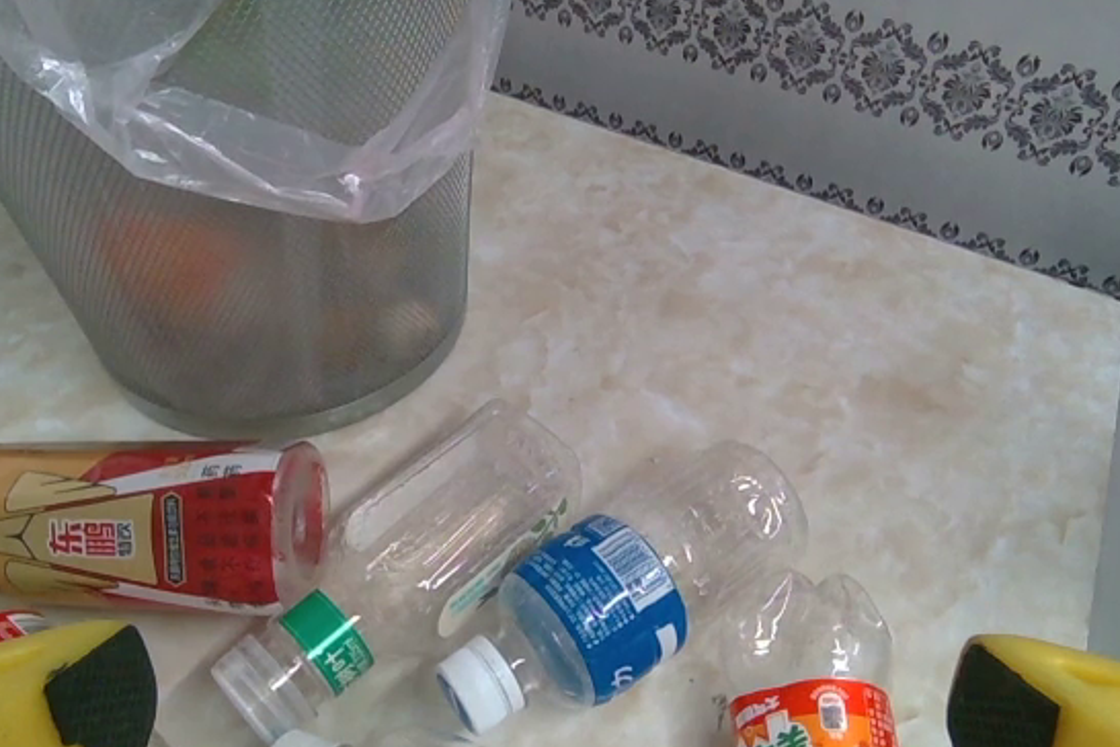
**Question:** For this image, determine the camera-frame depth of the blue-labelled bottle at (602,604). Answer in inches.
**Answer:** 11.6in.

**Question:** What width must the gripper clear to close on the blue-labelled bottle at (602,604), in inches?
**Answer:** 2.4in.

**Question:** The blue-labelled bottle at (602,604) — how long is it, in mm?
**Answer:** 160mm.

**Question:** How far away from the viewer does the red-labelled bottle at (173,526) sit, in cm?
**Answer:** 30.7cm.

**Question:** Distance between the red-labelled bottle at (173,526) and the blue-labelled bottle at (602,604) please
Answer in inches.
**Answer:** 6.5in.

